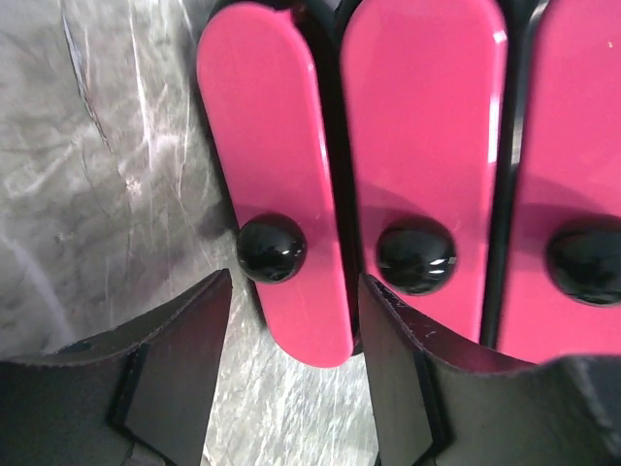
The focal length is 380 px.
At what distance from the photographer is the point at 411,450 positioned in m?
0.075

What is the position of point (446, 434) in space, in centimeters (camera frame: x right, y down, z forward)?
(2.2, 3.2, 6.0)

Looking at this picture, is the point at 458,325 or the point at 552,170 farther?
the point at 458,325

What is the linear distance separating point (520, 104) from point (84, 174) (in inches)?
5.57

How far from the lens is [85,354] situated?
0.068 metres

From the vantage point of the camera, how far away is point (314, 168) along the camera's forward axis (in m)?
0.148

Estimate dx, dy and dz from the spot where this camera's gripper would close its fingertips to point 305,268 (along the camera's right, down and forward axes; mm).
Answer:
(4, -2, 28)

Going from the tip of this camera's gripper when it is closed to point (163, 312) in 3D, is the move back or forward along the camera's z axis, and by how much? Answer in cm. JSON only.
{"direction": "back", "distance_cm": 5.0}

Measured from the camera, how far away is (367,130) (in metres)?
0.138

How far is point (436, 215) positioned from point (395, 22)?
2.69 inches

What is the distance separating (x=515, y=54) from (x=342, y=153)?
6.5 cm

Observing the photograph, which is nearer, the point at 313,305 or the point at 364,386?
the point at 313,305

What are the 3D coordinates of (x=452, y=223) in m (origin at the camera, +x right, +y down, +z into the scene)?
(0.055, -0.004, 0.145)

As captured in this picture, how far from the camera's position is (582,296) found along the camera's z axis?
122 mm

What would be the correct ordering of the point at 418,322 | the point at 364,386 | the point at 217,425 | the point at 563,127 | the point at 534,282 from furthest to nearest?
1. the point at 364,386
2. the point at 217,425
3. the point at 534,282
4. the point at 563,127
5. the point at 418,322

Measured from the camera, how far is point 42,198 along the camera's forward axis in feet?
0.360

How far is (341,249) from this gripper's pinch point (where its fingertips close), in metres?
0.028

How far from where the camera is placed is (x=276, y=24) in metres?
0.125

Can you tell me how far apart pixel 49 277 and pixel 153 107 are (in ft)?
0.231

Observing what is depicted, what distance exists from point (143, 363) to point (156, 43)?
0.121 metres

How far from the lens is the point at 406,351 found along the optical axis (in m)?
0.078

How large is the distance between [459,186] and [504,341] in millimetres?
82

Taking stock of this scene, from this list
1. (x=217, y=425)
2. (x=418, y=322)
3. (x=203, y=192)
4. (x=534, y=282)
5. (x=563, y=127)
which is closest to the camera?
(x=418, y=322)

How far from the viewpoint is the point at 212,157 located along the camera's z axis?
6.90 inches

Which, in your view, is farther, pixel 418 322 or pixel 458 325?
pixel 458 325

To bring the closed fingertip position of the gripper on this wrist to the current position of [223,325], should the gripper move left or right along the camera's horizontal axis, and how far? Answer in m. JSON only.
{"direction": "left", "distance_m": 0.025}

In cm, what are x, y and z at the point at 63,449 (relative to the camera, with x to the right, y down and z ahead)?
(-3.6, 3.2, 5.6)
